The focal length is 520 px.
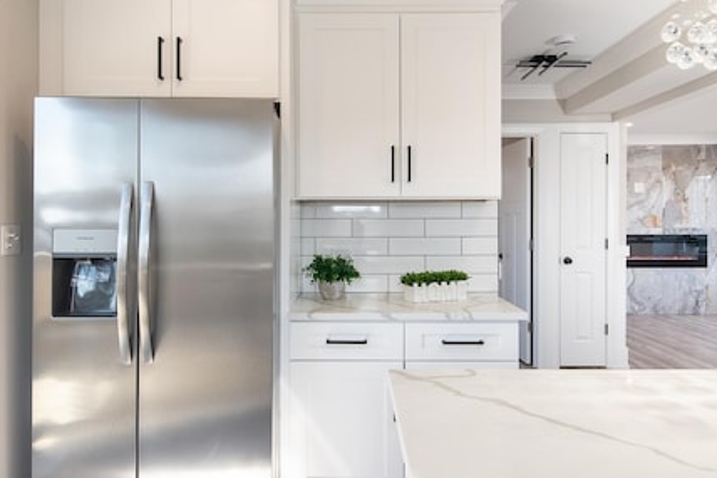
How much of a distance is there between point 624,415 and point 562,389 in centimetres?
18

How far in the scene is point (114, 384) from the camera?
2.05 meters

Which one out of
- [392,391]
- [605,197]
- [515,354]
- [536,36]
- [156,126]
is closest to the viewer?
[392,391]

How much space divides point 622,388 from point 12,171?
2.26 m

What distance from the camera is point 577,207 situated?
4.71 m

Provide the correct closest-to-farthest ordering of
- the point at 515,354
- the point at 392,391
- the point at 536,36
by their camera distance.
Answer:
the point at 392,391 → the point at 515,354 → the point at 536,36

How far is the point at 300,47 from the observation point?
101 inches

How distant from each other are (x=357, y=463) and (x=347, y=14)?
83.0 inches

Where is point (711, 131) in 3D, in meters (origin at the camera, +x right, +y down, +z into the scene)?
(4.63, -1.41, 6.73)

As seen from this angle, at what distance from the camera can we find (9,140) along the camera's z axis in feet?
6.80

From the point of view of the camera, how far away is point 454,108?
2579mm

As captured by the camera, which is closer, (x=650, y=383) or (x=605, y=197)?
(x=650, y=383)

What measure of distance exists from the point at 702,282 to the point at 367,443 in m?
6.92

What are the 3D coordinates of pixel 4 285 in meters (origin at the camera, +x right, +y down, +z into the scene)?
(-1.37, 0.18, 2.06)

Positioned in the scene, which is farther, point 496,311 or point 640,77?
point 640,77

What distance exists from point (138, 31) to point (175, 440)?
5.62 feet

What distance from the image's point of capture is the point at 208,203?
201 cm

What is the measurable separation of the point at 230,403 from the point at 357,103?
1.49m

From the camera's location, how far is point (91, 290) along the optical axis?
2051 mm

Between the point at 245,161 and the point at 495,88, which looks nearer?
the point at 245,161

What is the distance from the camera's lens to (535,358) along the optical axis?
15.4ft

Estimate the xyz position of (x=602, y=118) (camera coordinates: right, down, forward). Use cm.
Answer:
(223, -111, 469)

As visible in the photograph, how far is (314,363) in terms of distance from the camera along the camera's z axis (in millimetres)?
2335
